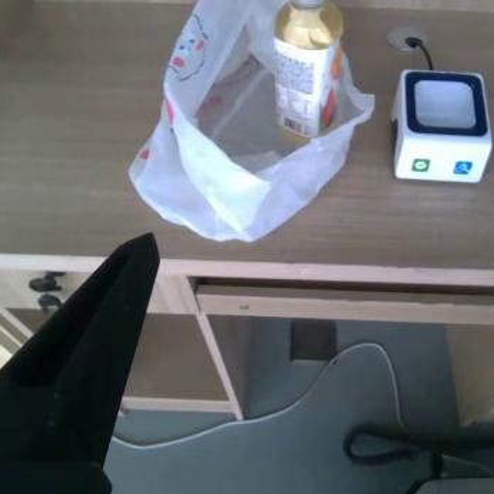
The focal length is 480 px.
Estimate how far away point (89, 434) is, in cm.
9.1
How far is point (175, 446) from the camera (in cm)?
105.3
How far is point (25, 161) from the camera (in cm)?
53.8
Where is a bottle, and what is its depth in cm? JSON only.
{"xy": [312, 37], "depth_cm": 44.4}
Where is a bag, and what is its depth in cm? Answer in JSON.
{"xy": [226, 179], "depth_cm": 41.1}
